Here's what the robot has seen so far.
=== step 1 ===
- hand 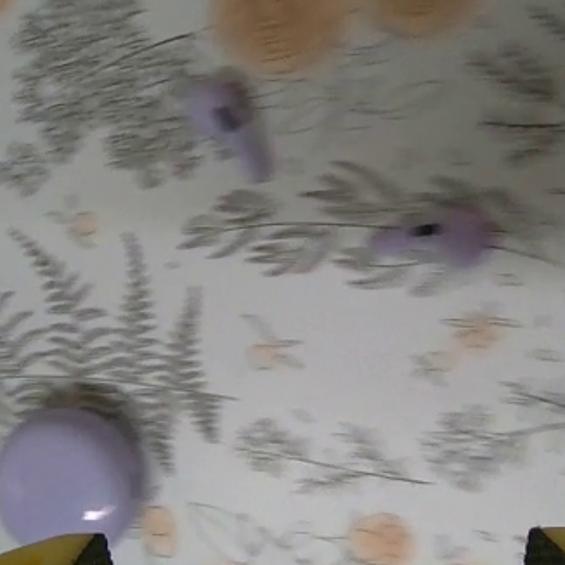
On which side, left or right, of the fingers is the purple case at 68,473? Left.
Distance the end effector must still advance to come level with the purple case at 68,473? 9.9 cm.
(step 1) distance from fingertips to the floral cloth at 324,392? 11.1 cm.
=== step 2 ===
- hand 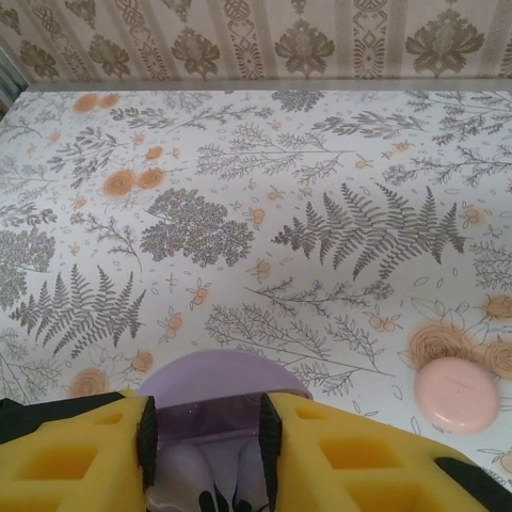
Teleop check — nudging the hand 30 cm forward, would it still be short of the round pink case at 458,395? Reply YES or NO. NO.
